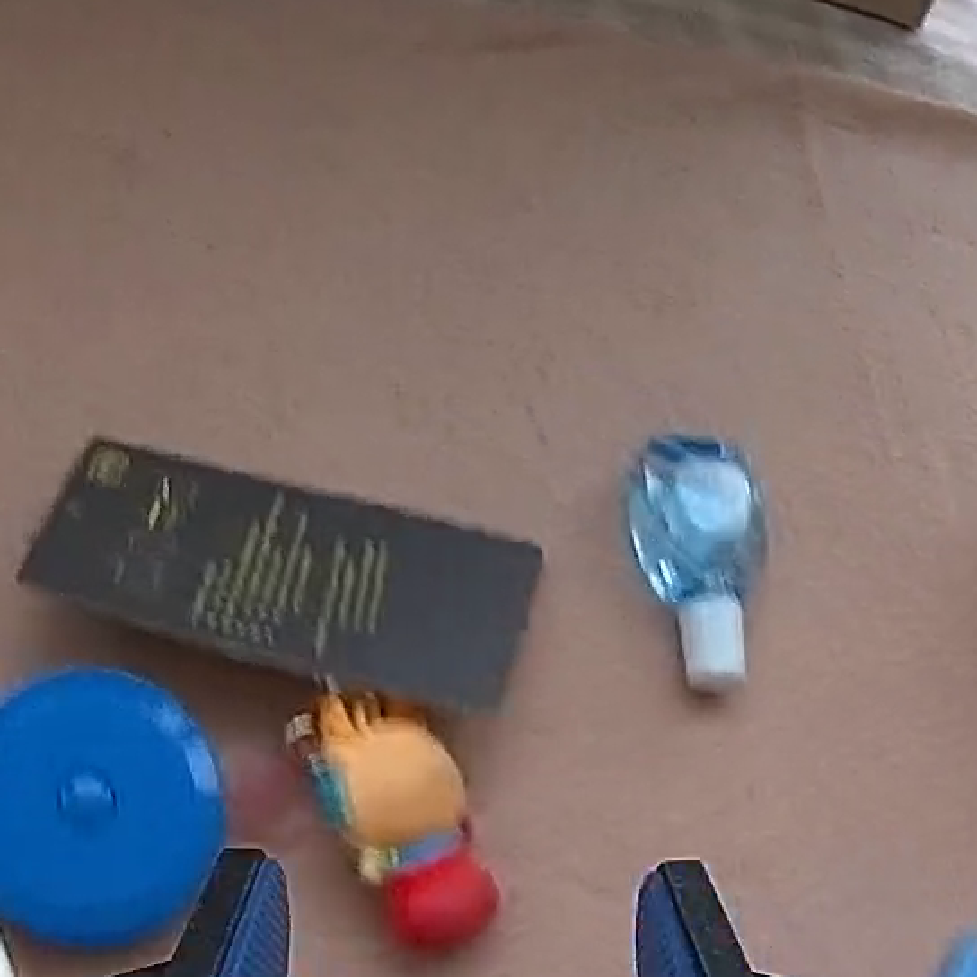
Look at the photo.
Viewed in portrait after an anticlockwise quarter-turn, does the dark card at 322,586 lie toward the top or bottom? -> Bottom
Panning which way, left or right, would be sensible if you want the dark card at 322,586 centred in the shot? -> Left
